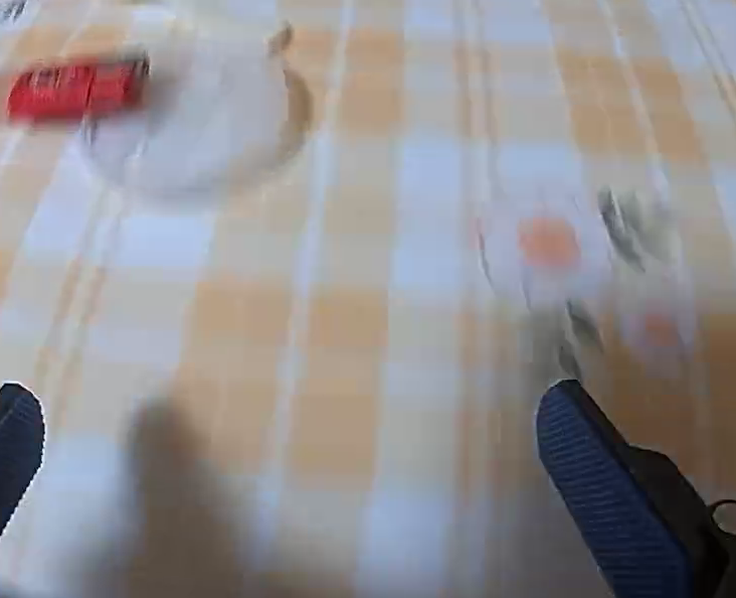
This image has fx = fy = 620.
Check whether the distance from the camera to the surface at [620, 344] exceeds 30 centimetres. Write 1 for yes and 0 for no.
0
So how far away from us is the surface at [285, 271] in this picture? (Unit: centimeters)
16.0 centimetres
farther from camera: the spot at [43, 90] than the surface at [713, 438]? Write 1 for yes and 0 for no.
1
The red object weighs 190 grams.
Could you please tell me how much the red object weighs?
190 grams
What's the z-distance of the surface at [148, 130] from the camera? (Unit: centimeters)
18.2 centimetres
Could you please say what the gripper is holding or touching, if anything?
Nothing
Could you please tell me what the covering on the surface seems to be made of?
Fabric, or something similar
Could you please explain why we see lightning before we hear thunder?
Light travels much faster than sound.
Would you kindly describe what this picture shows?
A blurry view of a gripper with dark blue finger pads above a checked, floral-patterned cloth, with a red object and a round whitish object near the upper left.
